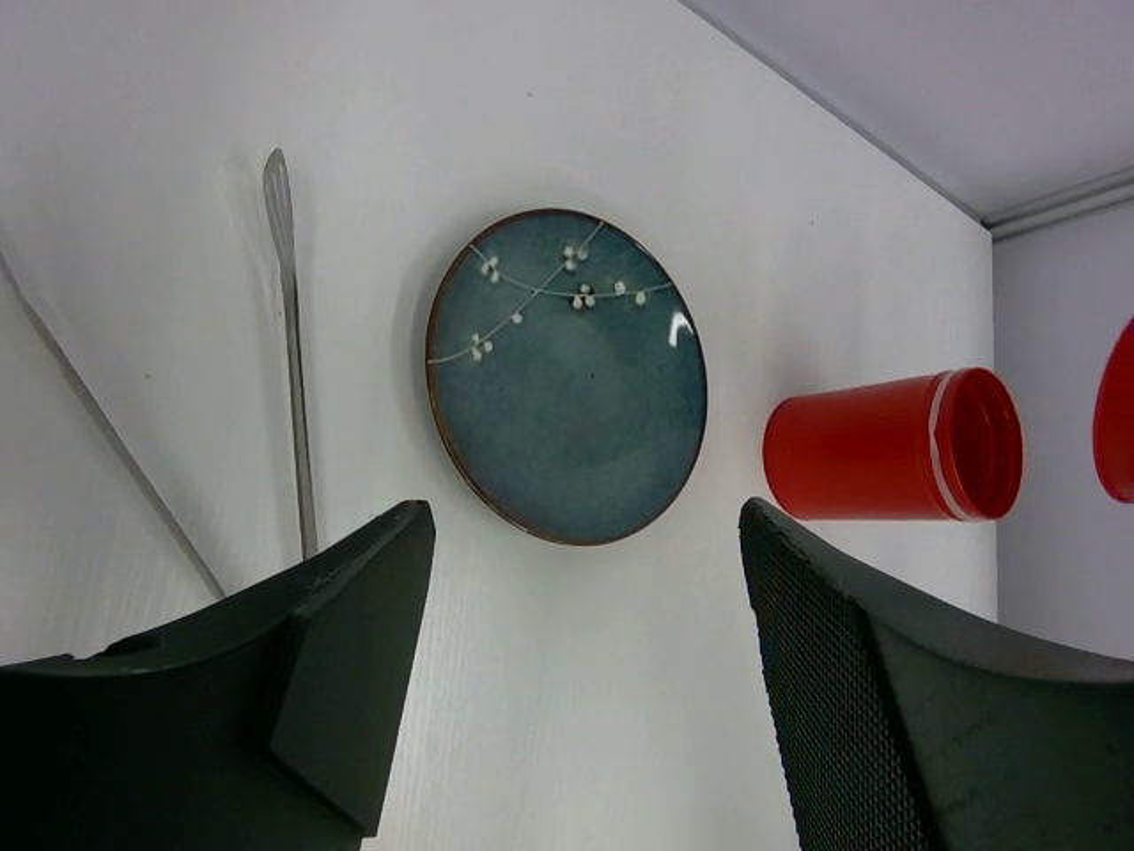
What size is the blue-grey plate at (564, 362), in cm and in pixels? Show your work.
Actual size ~ 20.9 cm
Edges: (566, 211), (566, 543)
Apparent size = 543 - 211 = 332 px
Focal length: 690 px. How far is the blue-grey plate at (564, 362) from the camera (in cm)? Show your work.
Depth = focal length * actual size / apparent size = 690 * 20.9 / 332 = 43.4 cm
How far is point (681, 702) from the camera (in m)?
0.485
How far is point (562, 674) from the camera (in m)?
0.432
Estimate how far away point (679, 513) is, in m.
0.503
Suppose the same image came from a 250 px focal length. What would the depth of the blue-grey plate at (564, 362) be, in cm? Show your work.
Depth = focal length * actual size / apparent size = 250 * 20.9 / 332 = 15.7 cm
